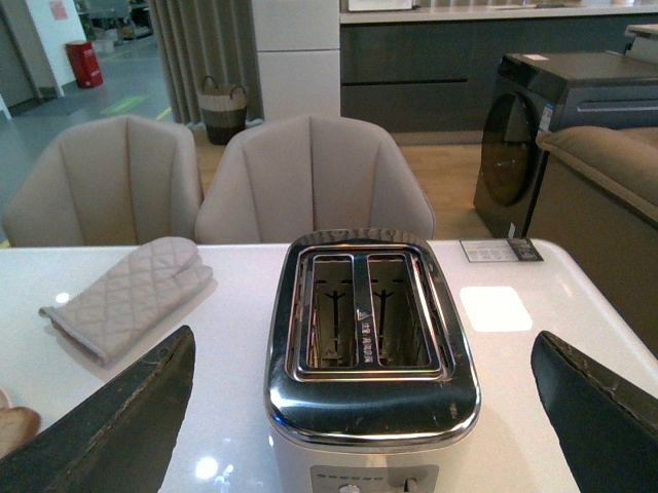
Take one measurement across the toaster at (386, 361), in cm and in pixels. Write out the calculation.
Physical span ≈ 14.9 cm
Opposite edges: (267, 361), (472, 361)
Span in the image = 472 - 267 = 205 px
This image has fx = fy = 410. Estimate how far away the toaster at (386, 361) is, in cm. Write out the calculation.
Depth = focal length * physical span / span in the image = 410 * 14.9 / 205 = 29.8 cm
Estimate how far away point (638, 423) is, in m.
0.070
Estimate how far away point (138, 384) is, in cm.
7.7
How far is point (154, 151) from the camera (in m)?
0.926
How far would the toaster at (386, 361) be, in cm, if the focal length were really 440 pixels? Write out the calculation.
Depth = focal length * physical span / span in the image = 440 * 14.9 / 205 = 32.0 cm
